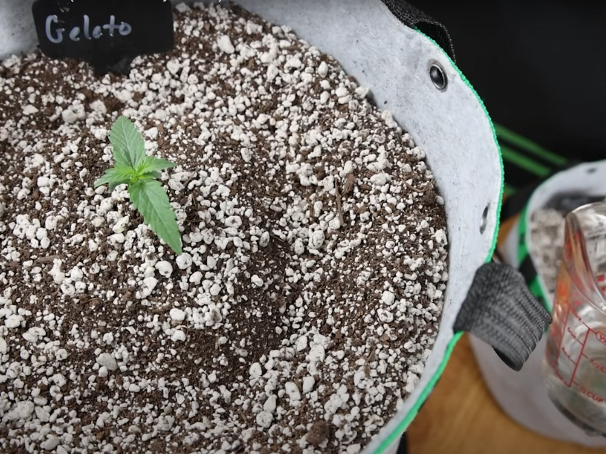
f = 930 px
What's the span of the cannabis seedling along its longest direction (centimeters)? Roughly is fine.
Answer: 7 centimetres
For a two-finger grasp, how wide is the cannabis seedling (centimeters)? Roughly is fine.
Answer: 4 centimetres
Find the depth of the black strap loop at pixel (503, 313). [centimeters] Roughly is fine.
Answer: 40 centimetres
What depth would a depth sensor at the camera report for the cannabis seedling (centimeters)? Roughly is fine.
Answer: 47 centimetres
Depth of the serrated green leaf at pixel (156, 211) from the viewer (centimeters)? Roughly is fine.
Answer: 46 centimetres
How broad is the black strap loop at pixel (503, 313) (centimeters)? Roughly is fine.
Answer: 4 centimetres
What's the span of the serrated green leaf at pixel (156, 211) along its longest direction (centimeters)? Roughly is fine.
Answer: 4 centimetres
